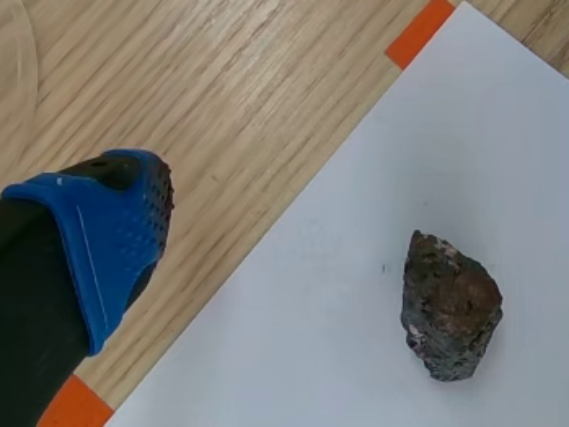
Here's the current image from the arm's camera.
### Give an estimate of the distance between the point at (x=141, y=253) and the mineral at (x=450, y=303). Tell me briefly.
Looks like 5.5 centimetres.

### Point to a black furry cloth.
The camera can't see the black furry cloth from here.

### How far is the point at (x=486, y=150) to the point at (x=439, y=243)? Tell me briefly.
Roughly 2.7 centimetres.

